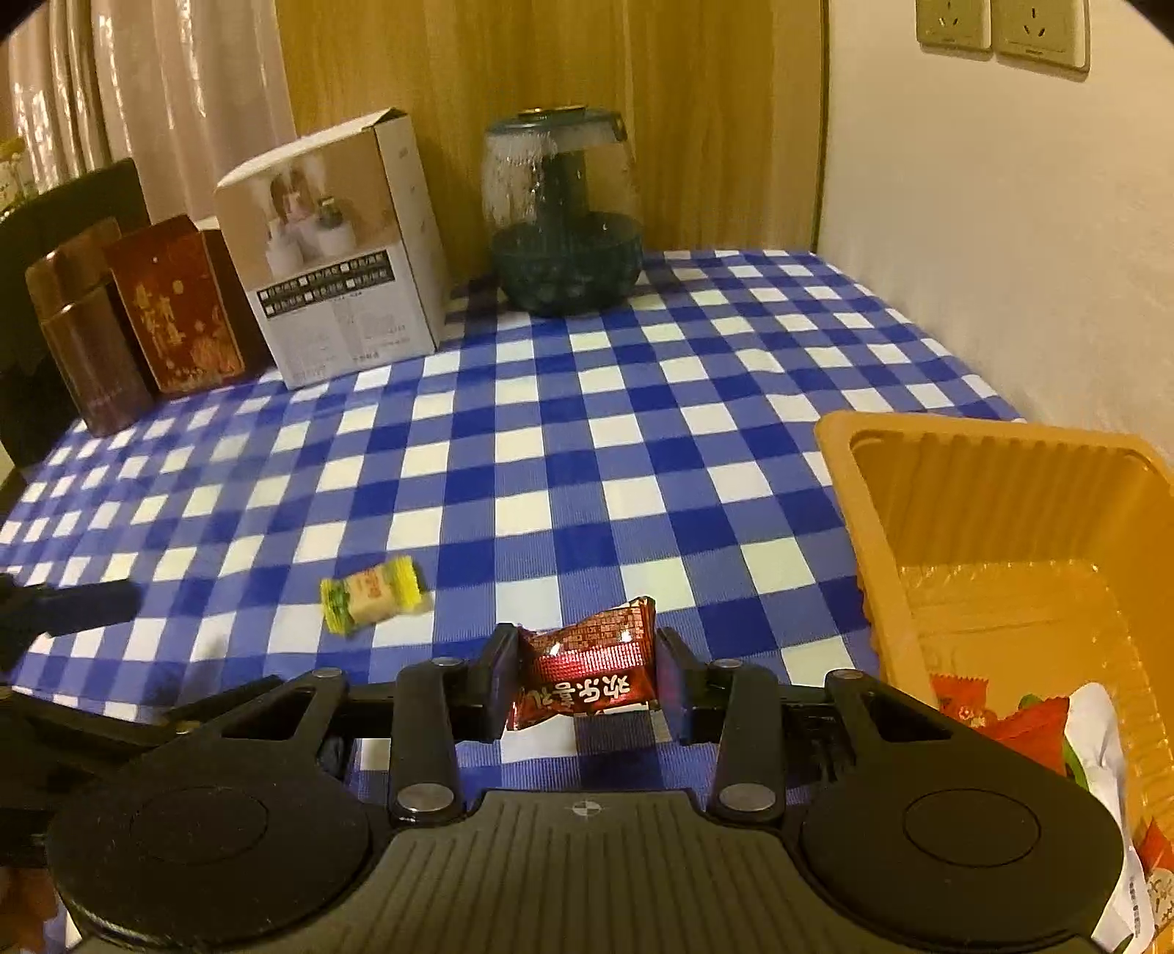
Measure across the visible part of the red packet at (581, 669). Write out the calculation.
Real size ≈ 2.4 cm
Endpoints: (572, 624), (591, 713)
Size in pixels = √((591 − 572)² + (713 − 624)²) = 91 px
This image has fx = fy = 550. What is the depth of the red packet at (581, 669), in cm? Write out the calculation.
Distance from the camera = focal length × real size / size in pixels = 550 × 2.4 / 91 = 14.5 cm
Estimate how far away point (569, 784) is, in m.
0.17
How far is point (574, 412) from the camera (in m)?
0.33
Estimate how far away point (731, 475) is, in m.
0.27
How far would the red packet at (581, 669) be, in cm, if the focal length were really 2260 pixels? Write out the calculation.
Distance from the camera = focal length × real size / size in pixels = 2260 × 2.4 / 91 = 59.6 cm
